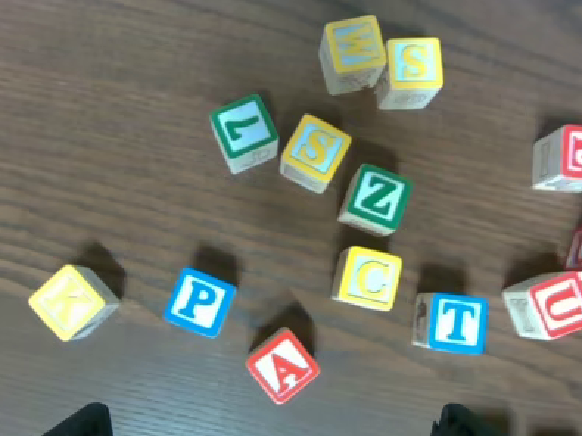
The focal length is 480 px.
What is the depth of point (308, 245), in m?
0.290
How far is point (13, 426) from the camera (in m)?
0.277
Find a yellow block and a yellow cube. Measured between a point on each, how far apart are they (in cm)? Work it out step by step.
Yellow block: pixel (414, 53), depth ≈ 26.9 cm
Yellow cube: pixel (369, 268), depth ≈ 25.9 cm
Gap across the image ≈ 12.5 cm
Depth gap = 26.9 - 25.9 = 1.0 cm
Total distance = √(gap across the image² + depth gap²) = √(12.5² + 1.0²) = 12.5 cm
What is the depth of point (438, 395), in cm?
28.4
